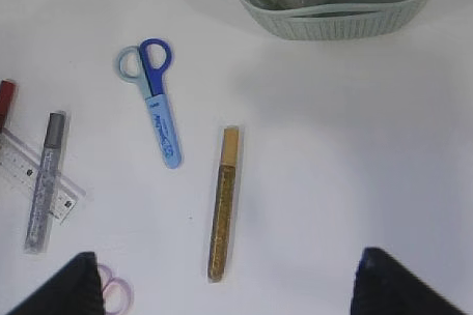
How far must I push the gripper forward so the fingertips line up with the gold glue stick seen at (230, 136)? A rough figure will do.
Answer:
31 centimeters along the approach axis.
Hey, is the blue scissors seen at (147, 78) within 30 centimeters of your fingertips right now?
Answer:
No.
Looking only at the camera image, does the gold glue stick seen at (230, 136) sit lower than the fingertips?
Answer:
No.
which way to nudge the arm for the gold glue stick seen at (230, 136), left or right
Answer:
Going by the photo, right.
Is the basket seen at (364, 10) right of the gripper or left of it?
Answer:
Easy: right.
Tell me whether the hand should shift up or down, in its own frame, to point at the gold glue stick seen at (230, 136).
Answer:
It's down in the gripper's frame.
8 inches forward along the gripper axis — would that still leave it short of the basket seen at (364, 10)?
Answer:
Yes.
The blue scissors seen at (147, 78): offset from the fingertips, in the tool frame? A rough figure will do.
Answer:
The gripper should go 6 centimeters to the left, 6 centimeters down and 36 centimeters forward.
